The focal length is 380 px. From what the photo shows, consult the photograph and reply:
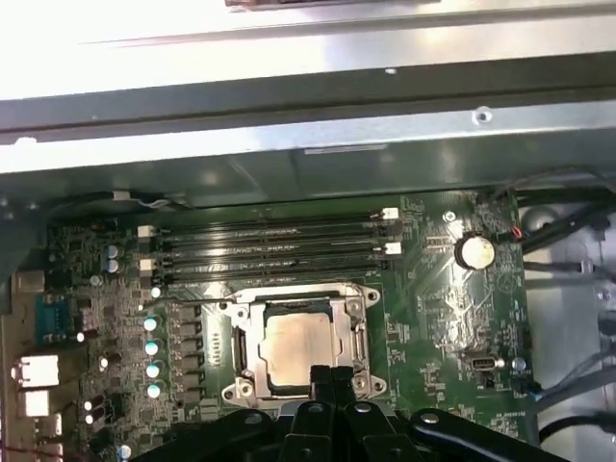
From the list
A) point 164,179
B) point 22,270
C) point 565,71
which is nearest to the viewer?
point 565,71

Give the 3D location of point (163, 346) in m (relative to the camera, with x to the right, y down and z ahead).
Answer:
(-0.091, 0.070, 0.241)

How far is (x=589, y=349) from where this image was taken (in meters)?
0.246

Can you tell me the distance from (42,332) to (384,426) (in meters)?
0.226

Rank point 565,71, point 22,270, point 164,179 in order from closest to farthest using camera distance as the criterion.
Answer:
point 565,71 < point 164,179 < point 22,270

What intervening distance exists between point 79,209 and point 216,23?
6.47 inches

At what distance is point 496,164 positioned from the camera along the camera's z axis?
176mm

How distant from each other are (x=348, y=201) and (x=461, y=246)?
7.5cm

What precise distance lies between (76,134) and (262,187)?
109 mm

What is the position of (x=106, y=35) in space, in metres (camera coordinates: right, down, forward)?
(-0.145, -0.146, 0.275)

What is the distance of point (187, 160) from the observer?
0.098 metres

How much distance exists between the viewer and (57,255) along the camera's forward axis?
0.243 m

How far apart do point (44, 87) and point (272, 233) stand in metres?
0.202

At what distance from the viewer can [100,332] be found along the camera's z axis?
9.58 inches

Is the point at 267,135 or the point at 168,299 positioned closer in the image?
the point at 267,135

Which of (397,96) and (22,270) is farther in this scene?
(22,270)

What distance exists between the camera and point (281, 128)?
9.5 cm

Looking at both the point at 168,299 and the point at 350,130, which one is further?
the point at 168,299

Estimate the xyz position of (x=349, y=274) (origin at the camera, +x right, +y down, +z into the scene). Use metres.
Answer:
(0.028, 0.025, 0.240)

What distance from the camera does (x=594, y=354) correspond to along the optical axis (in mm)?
246

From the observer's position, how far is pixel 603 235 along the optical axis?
0.818 feet

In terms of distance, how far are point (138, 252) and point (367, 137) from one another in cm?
19.8

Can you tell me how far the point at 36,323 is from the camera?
23.2 cm
